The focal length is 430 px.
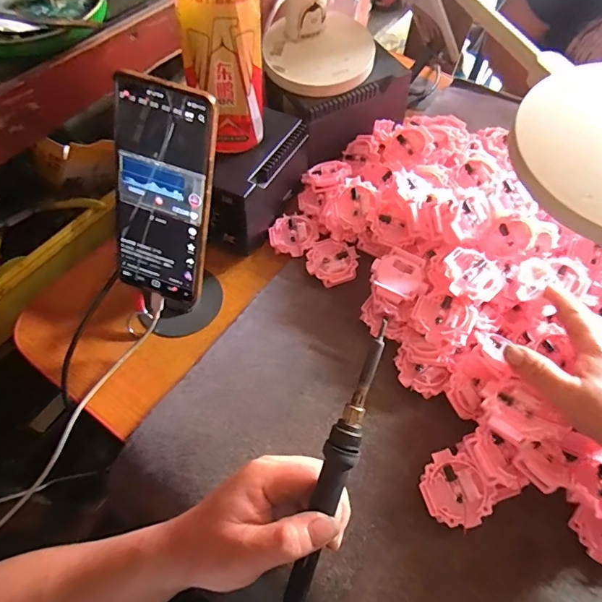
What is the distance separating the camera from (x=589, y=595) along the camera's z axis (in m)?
0.309

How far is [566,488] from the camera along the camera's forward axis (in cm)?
32.7

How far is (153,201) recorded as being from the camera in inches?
13.30

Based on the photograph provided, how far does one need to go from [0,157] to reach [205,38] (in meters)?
0.184

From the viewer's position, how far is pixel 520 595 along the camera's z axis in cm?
30.4

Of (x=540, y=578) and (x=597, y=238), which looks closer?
(x=597, y=238)

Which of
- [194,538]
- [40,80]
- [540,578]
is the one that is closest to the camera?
[194,538]

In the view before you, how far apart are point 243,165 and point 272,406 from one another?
23.4cm

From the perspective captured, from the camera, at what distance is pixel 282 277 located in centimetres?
44.8

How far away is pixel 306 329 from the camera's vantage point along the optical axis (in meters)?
0.421

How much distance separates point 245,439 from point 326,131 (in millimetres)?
354

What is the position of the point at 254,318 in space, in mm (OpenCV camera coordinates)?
(-45, 18, 423)

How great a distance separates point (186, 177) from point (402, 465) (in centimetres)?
28.5

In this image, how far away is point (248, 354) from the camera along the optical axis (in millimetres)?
401

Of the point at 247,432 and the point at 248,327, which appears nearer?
the point at 247,432

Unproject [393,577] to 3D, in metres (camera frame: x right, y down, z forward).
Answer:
(0.067, 0.201, 0.307)

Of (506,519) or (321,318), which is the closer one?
(506,519)

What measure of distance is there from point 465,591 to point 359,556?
7.9 cm

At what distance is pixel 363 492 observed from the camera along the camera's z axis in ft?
1.112

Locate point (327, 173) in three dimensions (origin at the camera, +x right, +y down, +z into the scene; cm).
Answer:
(3.0, -14.3, 48.9)

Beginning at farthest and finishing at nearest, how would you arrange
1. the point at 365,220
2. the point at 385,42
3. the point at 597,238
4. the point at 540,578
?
the point at 385,42, the point at 365,220, the point at 540,578, the point at 597,238

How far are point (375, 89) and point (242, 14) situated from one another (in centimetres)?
21.1

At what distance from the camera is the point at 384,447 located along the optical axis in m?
0.359
